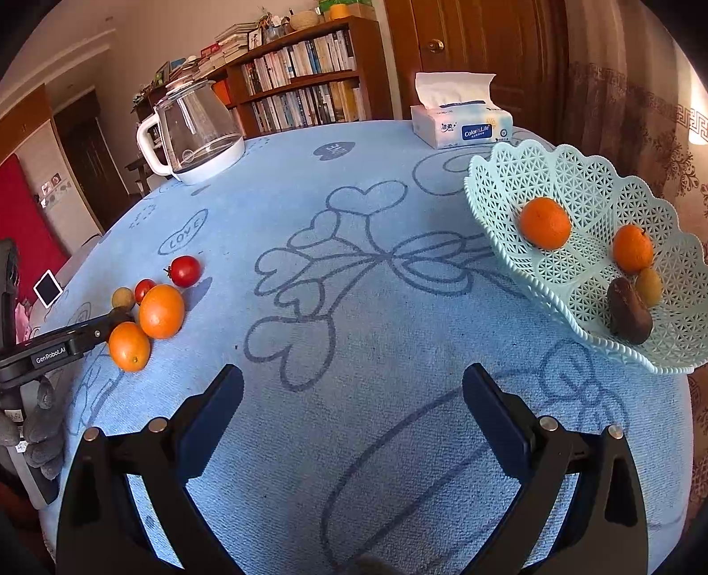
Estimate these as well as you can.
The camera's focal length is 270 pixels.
est. distance the tissue box at <463, 126> to the larger orange at <161, 310> (mm): 385
Distance (the mint lattice basket at <572, 195>, the point at <213, 420>) (mm): 298
Distance (the point at <384, 146>, the point at <282, 338>) (mm): 303
